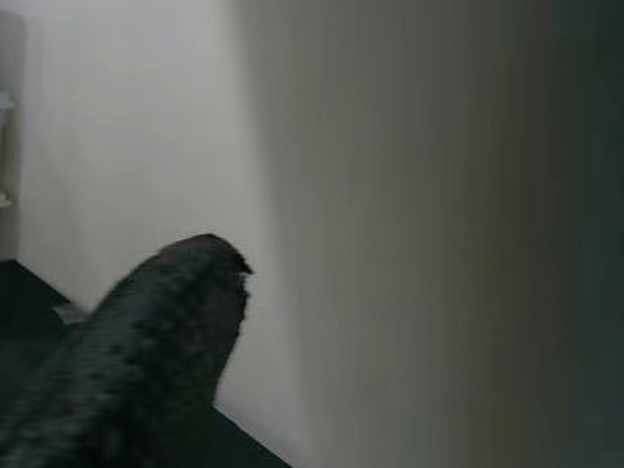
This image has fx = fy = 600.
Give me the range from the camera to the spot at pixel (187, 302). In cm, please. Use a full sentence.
The distance between the lens and the spot at pixel (187, 302) is 7.9cm.
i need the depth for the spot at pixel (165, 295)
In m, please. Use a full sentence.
From the viewpoint of this photo, the spot at pixel (165, 295) is 0.078m away.
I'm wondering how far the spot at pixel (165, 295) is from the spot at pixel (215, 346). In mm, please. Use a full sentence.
The segment joining the spot at pixel (215, 346) and the spot at pixel (165, 295) has a length of 10mm.
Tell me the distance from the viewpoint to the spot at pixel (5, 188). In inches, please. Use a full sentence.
Relative to the camera, the spot at pixel (5, 188) sits at a depth of 39.3in.
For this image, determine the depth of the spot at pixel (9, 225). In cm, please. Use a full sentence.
From the viewpoint of this photo, the spot at pixel (9, 225) is 100.8cm away.
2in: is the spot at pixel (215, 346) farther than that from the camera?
Yep.
